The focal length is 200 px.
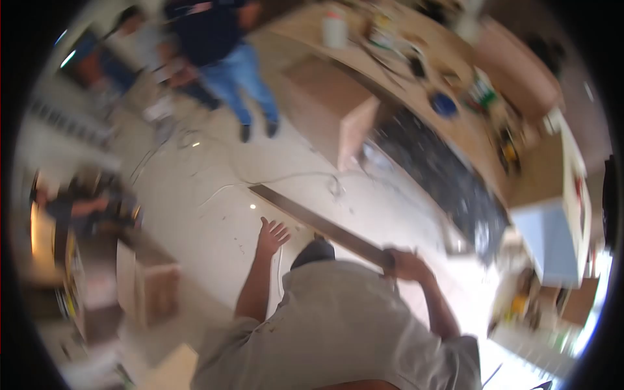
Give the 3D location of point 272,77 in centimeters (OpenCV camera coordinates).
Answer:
(-28.4, -85.4, 111.4)

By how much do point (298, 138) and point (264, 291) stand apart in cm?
135.7

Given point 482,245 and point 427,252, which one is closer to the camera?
point 482,245

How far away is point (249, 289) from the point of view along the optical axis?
48.0 centimetres

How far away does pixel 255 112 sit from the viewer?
152.7cm

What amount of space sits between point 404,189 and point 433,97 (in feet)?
2.604

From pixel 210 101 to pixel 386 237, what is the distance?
1.964 metres

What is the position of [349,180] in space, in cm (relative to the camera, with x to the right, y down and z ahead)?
(26.8, -19.3, 153.2)

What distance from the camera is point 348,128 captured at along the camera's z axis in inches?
36.09

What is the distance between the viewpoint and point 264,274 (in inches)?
21.13

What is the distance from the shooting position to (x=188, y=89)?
133.0 centimetres

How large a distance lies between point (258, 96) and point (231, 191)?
801mm

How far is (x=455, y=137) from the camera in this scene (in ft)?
2.498

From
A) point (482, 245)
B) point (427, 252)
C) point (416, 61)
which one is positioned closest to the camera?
point (416, 61)

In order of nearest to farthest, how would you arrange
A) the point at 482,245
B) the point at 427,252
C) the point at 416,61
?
the point at 416,61 → the point at 482,245 → the point at 427,252

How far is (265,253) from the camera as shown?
0.590m

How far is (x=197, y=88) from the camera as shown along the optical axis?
130.9 centimetres

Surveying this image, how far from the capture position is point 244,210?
153.7 cm

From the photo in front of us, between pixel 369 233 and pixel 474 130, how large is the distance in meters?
1.040

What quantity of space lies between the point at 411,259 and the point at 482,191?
1.041 metres

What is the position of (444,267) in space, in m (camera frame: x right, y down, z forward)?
(1.087, 0.524, 1.366)

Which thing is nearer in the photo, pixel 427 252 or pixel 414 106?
pixel 414 106
